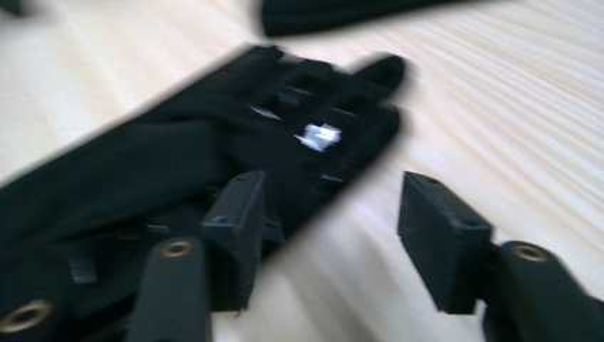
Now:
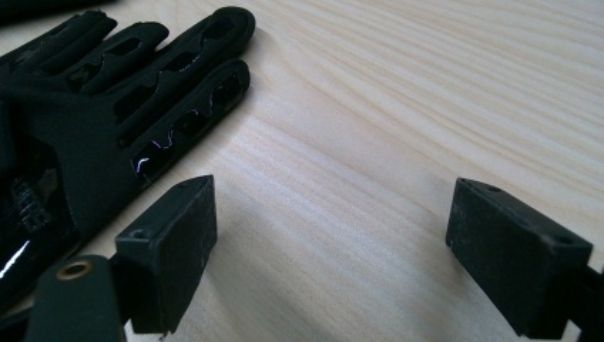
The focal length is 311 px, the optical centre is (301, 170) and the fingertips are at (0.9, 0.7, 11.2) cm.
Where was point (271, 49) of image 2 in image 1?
[419, 97]
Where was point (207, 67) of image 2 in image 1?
[368, 109]
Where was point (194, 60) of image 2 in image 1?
[359, 102]
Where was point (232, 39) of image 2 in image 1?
[391, 86]
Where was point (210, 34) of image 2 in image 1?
[372, 80]
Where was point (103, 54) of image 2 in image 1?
[282, 85]
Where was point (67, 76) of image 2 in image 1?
[253, 100]
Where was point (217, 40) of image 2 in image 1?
[378, 86]
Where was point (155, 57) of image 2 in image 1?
[327, 96]
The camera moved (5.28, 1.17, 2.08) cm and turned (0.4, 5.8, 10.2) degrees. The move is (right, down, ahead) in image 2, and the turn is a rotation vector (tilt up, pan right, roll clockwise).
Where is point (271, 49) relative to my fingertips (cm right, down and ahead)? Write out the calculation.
Same point in image 1: (419, 97)
Lens distortion: small
Corrected for the turn = (419, 97) rotated by (-0.4, -5.8, -10.2) degrees = (370, 85)
Shift in x = 370 - 271 = 99 px
Pixels from centre = 370 - 301 = 69 px
Depth = (focal length * move right - pixels from centre * move ahead) / shift = (311 * 5.28 - 69 * 2.08) / 99 = (1642.08 - 143.52) / 99 = 1498.56 / 99 = 15.1 cm
Right of the camera = (x - centre x) * depth / focal length = (271 - 301) * 15.1 / 311 = -1.5 cm
Down from the camera = (y - centre y) * depth / focal length = (49 - 170) * 15.1 / 311 = -5.9 cm
From the fingertips = (right, down, depth) - fingertips = (-1.5, -5.9, 15.1) - (0.9, 0.7, 11.2) = (-2.4, -6.6, 3.9) cm
Between the fingers? no
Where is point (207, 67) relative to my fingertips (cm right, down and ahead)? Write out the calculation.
Same point in image 1: (368, 109)
Lens distortion: small
Corrected for the turn = (368, 109) rotated by (-0.4, -5.8, -10.2) degrees = (324, 104)
Shift in x = 324 - 207 = 117 px
Pixels from centre = 324 - 301 = 23 px
Depth = (focal length * move right - pixels from centre * move ahead) / shift = (311 * 5.28 - 23 * 2.08) / 117 = (1642.08 - 47.84) / 117 = 1594.24 / 117 = 13.6 cm
Right of the camera = (x - centre x) * depth / focal length = (207 - 301) * 13.6 / 311 = -4.1 cm
Down from the camera = (y - centre y) * depth / focal length = (67 - 170) * 13.6 / 311 = -4.5 cm
From the fingertips = (right, down, depth) - fingertips = (-4.1, -4.5, 13.6) - (0.9, 0.7, 11.2) = (-5.0, -5.2, 2.4) cm
Between the fingers? no
